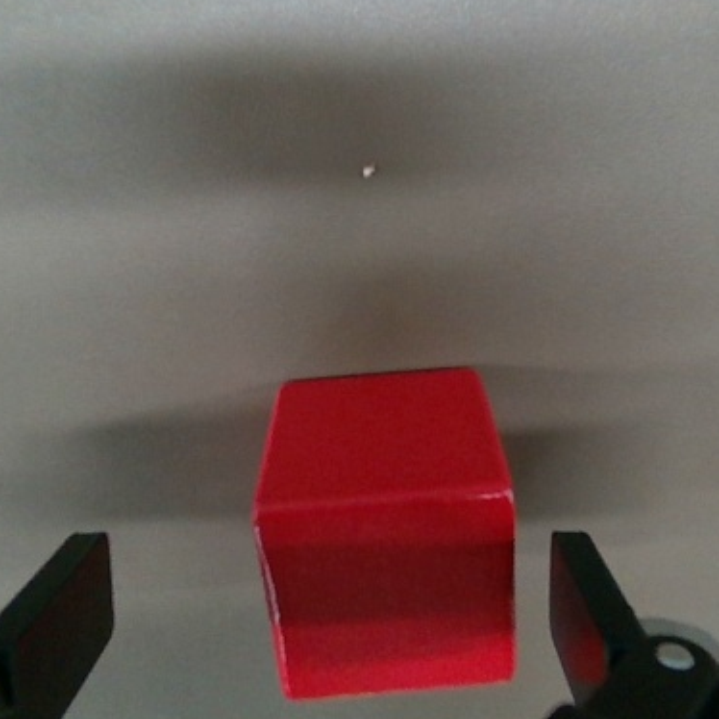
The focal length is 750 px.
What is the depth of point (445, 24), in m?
0.152
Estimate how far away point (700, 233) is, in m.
0.169
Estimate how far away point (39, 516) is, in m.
0.189
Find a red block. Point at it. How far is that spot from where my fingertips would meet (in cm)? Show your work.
Where the fingertips would meet: at (332, 549), depth ≈ 16.4 cm
Red block: at (383, 510), depth ≈ 13.7 cm
Ahead = object depth − fingertip depth = 13.7 − 16.4 = -2.7 cm
Right of the fingertips ≈ 1.1 cm
Down from the fingertips ≈ -1.8 cm
Straight-line distance = √(ahead² + right² + down²) = √((-2.7)² + 1.1² + (-1.8)²) = 3.4 cm
